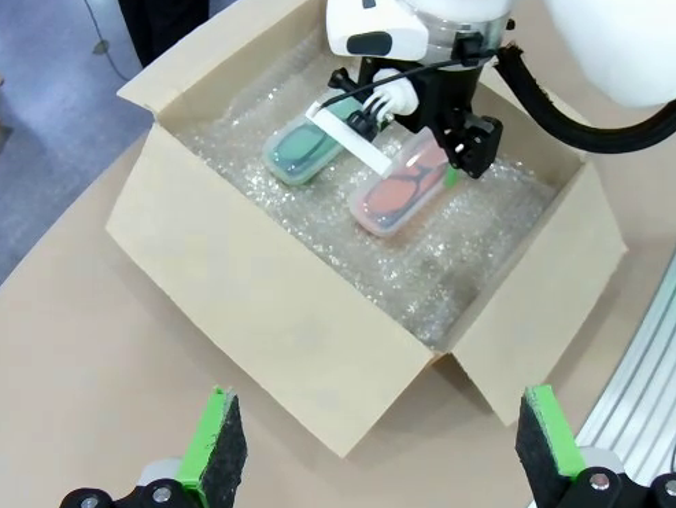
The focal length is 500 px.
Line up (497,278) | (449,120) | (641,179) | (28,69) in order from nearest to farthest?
(449,120), (497,278), (641,179), (28,69)

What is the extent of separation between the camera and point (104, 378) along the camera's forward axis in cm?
46.7

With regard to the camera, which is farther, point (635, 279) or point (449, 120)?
point (635, 279)

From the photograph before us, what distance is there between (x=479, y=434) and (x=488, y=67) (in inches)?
15.12

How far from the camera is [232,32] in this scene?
1.728ft

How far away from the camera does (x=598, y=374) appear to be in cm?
47.3

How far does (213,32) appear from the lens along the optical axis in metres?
0.539

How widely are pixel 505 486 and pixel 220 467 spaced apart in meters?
0.415

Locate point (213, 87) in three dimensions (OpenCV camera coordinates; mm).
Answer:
(-137, -182, 512)

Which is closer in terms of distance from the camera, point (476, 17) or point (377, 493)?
point (476, 17)

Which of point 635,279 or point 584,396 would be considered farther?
point 635,279

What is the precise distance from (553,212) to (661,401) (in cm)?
40.9

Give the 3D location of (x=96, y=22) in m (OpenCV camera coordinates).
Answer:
(-1.064, -1.011, 1.842)

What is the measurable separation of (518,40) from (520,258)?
1.310 feet

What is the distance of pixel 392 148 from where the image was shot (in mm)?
552

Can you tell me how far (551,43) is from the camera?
635 millimetres

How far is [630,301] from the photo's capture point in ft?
1.642

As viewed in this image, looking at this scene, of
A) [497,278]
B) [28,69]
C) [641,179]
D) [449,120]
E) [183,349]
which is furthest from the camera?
[28,69]

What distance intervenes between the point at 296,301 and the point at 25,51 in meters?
2.171

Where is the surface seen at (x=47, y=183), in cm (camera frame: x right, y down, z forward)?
(-103.9, -25.5, 155.8)

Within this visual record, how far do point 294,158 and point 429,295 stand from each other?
7.92 inches

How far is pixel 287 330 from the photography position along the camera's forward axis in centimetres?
42.3

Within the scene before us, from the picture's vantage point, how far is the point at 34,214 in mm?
1515
